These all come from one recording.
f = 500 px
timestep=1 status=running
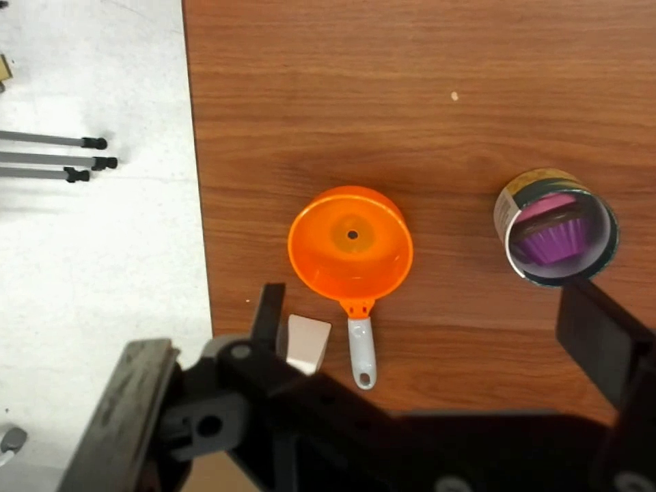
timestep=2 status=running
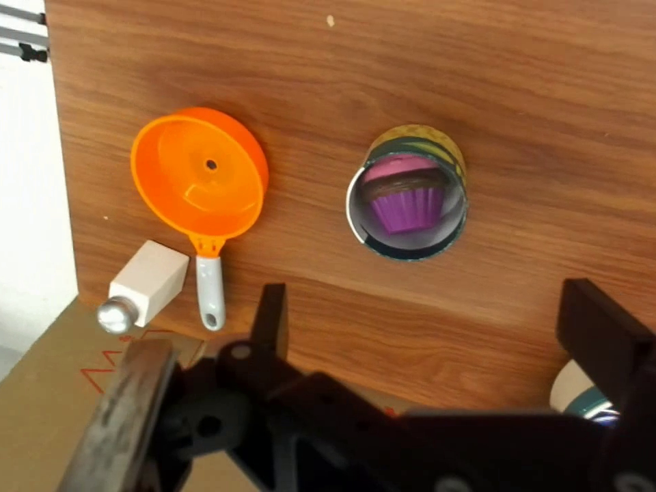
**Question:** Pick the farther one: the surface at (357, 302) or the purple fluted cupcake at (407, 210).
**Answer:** The surface at (357, 302).

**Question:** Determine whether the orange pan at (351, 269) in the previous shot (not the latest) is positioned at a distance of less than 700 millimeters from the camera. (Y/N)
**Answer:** Y.

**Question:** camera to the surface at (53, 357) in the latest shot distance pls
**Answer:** Roughly 429 millimeters.

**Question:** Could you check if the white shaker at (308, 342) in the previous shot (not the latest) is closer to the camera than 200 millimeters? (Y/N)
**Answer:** N.

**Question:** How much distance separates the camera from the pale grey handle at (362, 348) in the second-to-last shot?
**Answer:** Roughly 383 millimeters.

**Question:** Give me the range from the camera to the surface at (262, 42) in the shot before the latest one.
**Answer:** Roughly 349 millimeters.

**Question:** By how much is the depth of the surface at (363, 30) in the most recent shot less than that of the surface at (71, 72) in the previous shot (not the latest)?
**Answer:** 851 millimeters.

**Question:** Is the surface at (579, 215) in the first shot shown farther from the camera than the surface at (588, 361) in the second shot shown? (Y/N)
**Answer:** Y.

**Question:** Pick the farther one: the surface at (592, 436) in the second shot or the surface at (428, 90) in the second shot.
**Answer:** The surface at (428, 90) in the second shot.

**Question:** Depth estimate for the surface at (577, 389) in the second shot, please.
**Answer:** Roughly 330 millimeters.

